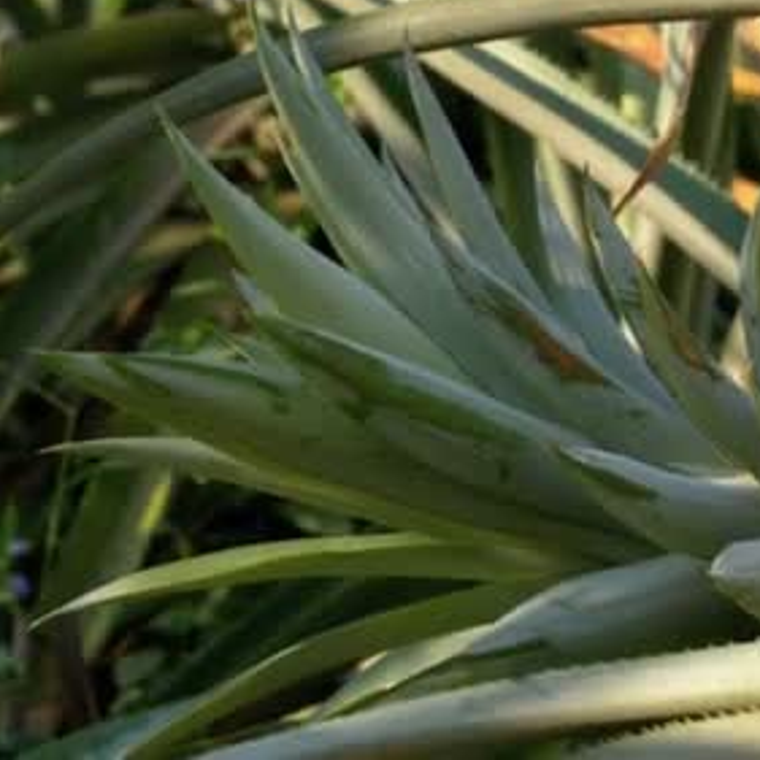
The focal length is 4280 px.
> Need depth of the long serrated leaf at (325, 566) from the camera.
44.8 inches
